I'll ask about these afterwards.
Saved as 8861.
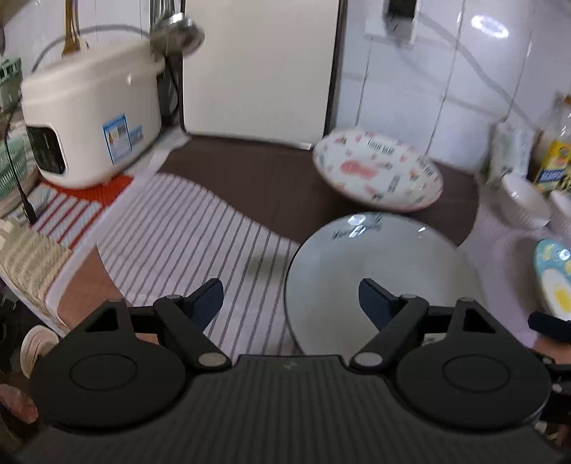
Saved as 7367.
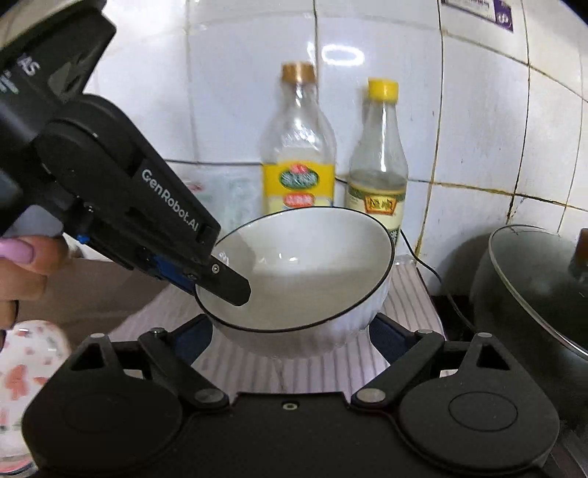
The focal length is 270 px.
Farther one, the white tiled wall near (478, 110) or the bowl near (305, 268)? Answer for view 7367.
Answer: Farther: the white tiled wall
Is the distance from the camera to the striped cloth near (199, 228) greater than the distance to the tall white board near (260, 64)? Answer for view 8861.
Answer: No
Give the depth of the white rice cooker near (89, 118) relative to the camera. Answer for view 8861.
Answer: It's 0.256 metres away.
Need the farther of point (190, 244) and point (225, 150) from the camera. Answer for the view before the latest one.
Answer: The more distant is point (225, 150).
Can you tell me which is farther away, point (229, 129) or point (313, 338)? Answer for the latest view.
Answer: Point (229, 129) sits farther back.
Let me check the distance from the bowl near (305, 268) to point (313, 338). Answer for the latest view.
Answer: Straight line: 0.091 metres.
